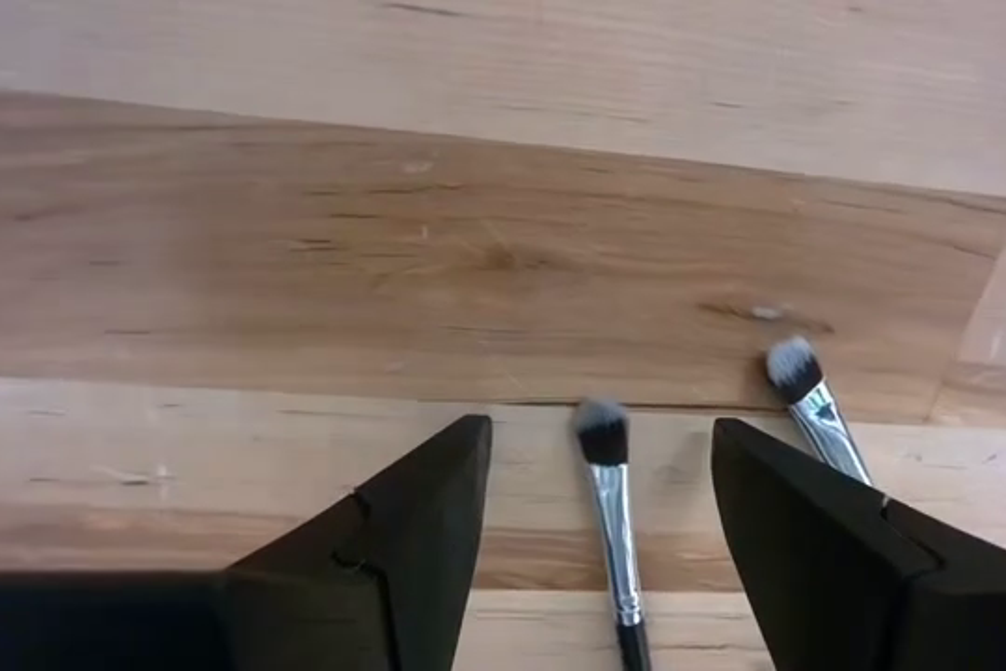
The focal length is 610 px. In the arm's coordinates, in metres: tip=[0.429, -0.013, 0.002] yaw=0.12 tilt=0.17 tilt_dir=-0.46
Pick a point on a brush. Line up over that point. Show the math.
Brush: at (600, 418)
Going straight down, the gripper lands at: (596, 448)
Gap right in the image: about -0.001 m
Gap up in the image: about 0.010 m
Image right, in the arm's axes = (cos(yaw), sin(yaw)) = (cos(0.12), sin(0.12)) = (0.993, 0.120)
Image up, in the arm's axes = (-sin(yaw), cos(yaw)) = (-0.120, 0.993)
Move = gap right * image right + gap up * image up = -0.001 * (0.993, 0.120) + 0.010 * (-0.120, 0.993) = (-0.002, 0.010) m
Target = tip + move = (0.429, -0.013) + (-0.002, 0.010) = (0.427, -0.003) m
Distance to move = sqrt((-0.002)^2 + 0.010^2) = 0.010 m
Lined up to begin with (within 0.02 m)? 0.010 < 0.02, so yes
